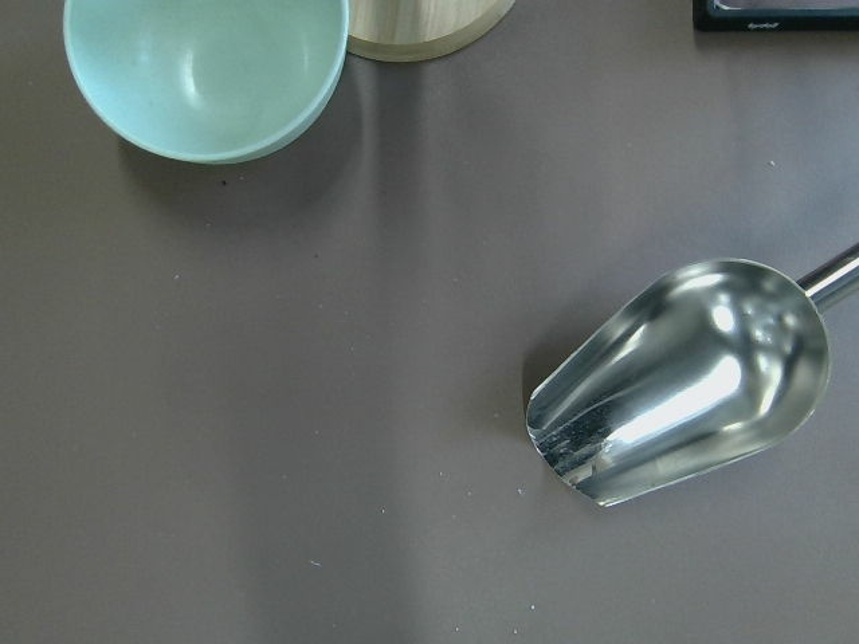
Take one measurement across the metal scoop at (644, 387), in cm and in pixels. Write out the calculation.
Real size ≈ 15.2 cm
Edges: (527, 430), (823, 322)
Size in pixels = √((823 − 527)² + (430 − 322)²) = 315 px
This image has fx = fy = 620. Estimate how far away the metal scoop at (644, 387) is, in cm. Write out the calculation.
Distance from the camera = focal length × real size / size in pixels = 620 × 15.2 / 315 = 29.9 cm
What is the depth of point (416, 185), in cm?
34.2
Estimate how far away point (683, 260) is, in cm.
33.8
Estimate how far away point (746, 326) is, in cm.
30.8
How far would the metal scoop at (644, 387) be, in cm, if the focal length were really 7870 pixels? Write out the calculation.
Distance from the camera = focal length × real size / size in pixels = 7870 × 15.2 / 315 = 379.8 cm
